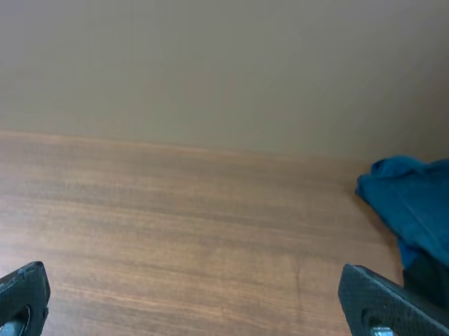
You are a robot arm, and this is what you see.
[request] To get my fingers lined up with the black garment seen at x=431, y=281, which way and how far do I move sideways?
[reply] right by 230 mm
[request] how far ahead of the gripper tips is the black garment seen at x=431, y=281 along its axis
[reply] approximately 156 mm
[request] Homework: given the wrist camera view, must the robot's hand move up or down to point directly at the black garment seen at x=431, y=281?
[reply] down
